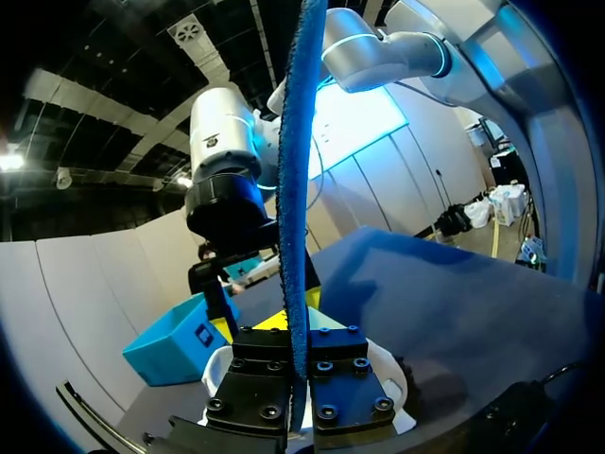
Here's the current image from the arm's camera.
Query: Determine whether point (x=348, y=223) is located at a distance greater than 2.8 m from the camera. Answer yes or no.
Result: no
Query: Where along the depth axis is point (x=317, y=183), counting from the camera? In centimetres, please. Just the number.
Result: 210.3
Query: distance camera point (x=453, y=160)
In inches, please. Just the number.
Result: 71.3
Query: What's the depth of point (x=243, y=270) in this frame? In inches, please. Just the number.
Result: 72.2
